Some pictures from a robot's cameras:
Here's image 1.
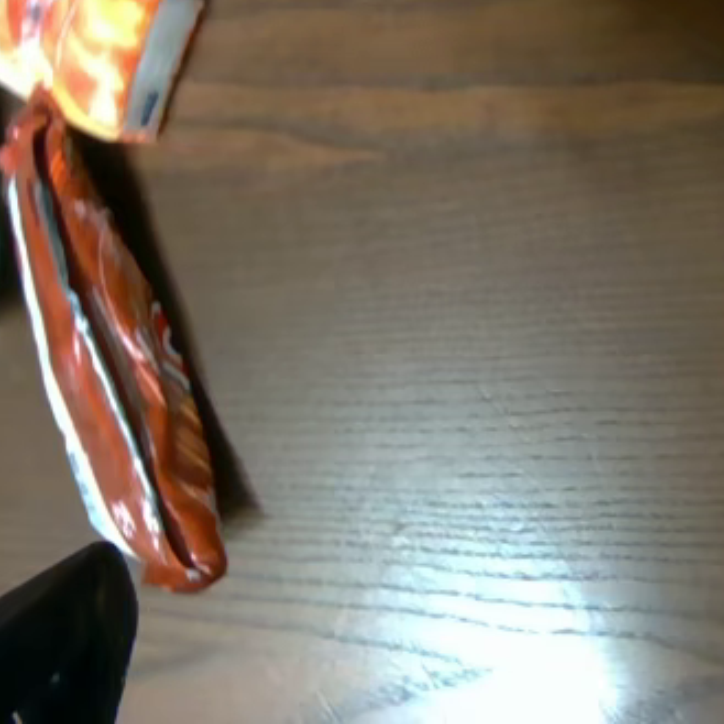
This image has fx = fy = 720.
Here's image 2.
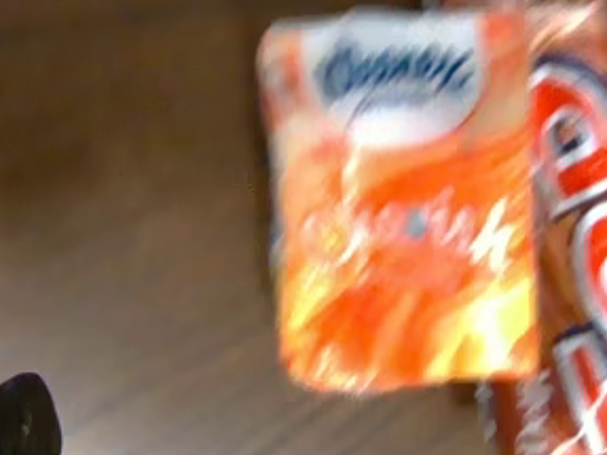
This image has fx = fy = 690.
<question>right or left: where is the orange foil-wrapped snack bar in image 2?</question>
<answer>right</answer>
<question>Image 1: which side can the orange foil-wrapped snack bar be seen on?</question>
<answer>left</answer>
